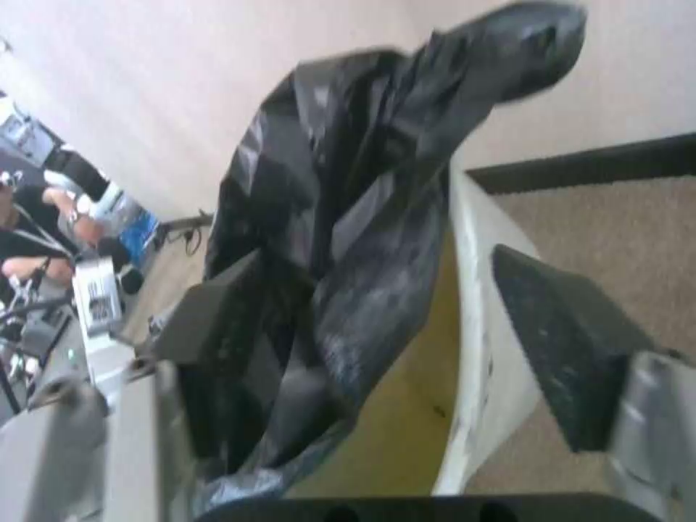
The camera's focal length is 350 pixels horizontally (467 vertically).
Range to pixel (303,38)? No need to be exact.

61cm.

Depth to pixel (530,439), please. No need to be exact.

50cm.

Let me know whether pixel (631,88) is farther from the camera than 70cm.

No.

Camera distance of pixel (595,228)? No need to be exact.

56cm.

